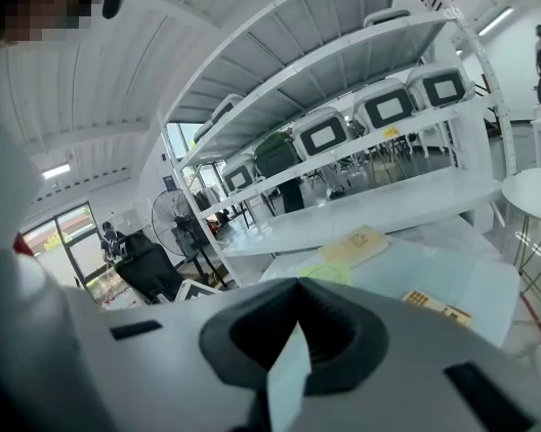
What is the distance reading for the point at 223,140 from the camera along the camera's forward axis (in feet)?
3.557

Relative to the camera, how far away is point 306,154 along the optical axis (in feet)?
2.649

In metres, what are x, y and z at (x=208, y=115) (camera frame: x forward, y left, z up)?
(1.319, 0.648, 0.970)

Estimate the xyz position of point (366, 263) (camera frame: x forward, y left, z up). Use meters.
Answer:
(0.429, -0.300, -0.161)

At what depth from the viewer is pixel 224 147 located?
1257 millimetres

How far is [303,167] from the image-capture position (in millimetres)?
663

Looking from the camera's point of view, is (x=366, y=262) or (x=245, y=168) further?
(x=245, y=168)

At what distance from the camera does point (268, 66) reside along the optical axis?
91.1 cm

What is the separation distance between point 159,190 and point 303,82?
4.501 meters

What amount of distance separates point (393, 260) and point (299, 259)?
4.171 feet

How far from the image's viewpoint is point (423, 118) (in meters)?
0.334

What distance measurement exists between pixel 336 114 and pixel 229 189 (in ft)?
2.995

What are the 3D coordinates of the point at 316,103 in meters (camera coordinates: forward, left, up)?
(0.991, -0.335, 0.885)

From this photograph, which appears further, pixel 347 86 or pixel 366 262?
pixel 347 86

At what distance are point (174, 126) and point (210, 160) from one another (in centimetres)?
470.6

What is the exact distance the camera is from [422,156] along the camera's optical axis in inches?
88.90

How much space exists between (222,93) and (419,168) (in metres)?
3.083

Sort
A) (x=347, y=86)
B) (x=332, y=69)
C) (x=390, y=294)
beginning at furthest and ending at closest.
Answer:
(x=347, y=86) → (x=332, y=69) → (x=390, y=294)

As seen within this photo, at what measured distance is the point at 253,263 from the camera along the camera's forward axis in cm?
235.6

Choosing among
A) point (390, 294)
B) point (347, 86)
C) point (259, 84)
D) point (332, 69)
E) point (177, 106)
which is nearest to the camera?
point (390, 294)

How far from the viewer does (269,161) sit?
960 mm

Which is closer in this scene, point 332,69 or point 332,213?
point 332,69

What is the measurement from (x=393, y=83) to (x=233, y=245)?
1571mm
